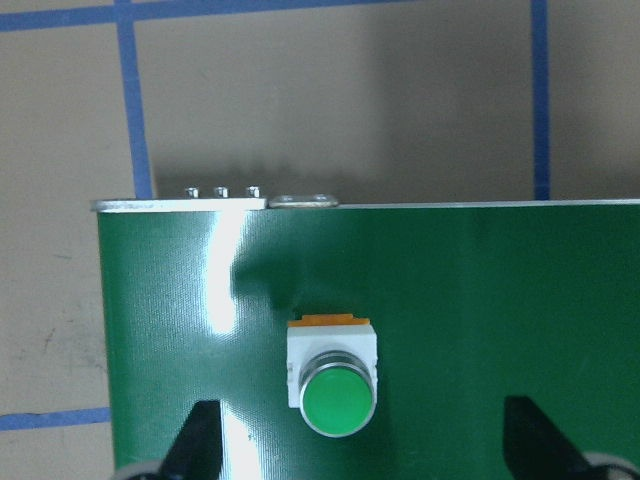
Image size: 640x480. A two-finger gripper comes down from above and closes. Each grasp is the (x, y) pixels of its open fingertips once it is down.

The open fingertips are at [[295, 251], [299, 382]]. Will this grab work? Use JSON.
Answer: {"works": false, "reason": "finger_hits_object"}

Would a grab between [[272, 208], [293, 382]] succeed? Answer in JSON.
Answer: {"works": false, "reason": "finger_hits_object"}

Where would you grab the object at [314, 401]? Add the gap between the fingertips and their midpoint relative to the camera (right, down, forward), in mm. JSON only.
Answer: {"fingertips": [[263, 373], [397, 362]], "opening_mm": 64, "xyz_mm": [2, 61, 217]}

